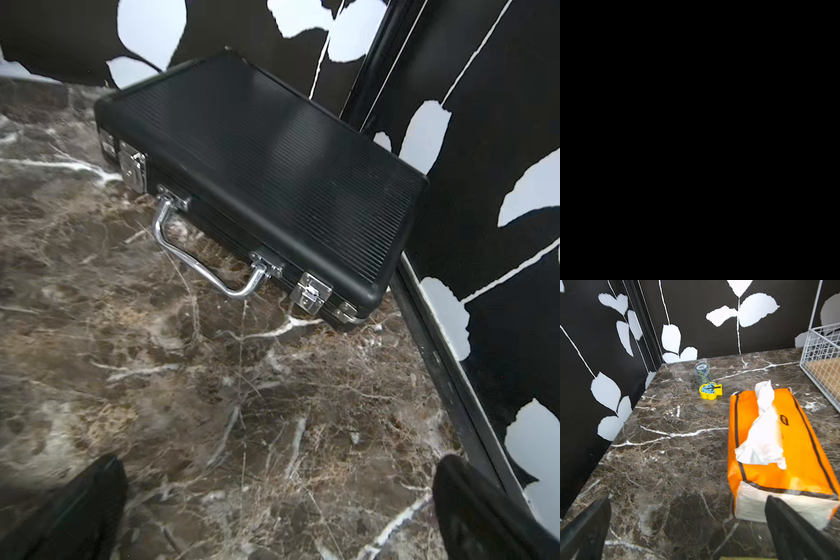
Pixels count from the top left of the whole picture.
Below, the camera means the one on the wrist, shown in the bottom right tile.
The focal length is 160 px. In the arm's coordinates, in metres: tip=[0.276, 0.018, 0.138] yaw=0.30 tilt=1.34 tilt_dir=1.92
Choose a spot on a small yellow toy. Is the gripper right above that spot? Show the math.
Small yellow toy: pixel (710, 392)
Where the gripper would land: (712, 555)
Offset right in the image ≈ 0.027 m
Offset up in the image ≈ 0.276 m
Image right, in the arm's axes = (cos(yaw), sin(yaw)) = (cos(0.30), sin(0.30)) = (0.955, 0.296)
Image up, in the arm's axes = (-sin(yaw), cos(yaw)) = (-0.296, 0.955)
Move = offset right * image right + offset up * image up = 0.027 * (0.955, 0.296) + 0.276 * (-0.296, 0.955) = (-0.056, 0.272) m
Goal = tip + move = (0.276, 0.018) + (-0.056, 0.272) = (0.220, 0.290) m
Length of the move = sqrt((-0.056)^2 + 0.272^2) = 0.278 m
Lined up (within 0.02 m)? 0.278 >= 0.02, so no
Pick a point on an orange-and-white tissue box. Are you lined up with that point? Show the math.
Orange-and-white tissue box: pixel (804, 454)
Where the gripper would land: (712, 555)
Offset right in the image ≈ 0.105 m
Offset up in the image ≈ 0.055 m
Image right, in the arm's axes = (cos(yaw), sin(yaw)) = (cos(0.30), sin(0.30)) = (0.955, 0.296)
Image up, in the arm's axes = (-sin(yaw), cos(yaw)) = (-0.296, 0.955)
Move = offset right * image right + offset up * image up = 0.105 * (0.955, 0.296) + 0.055 * (-0.296, 0.955) = (0.084, 0.084) m
Goal = tip + move = (0.276, 0.018) + (0.084, 0.084) = (0.360, 0.102) m
Length of the move = sqrt(0.084^2 + 0.084^2) = 0.119 m
Lined up (within 0.02 m)? 0.119 >= 0.02, so no
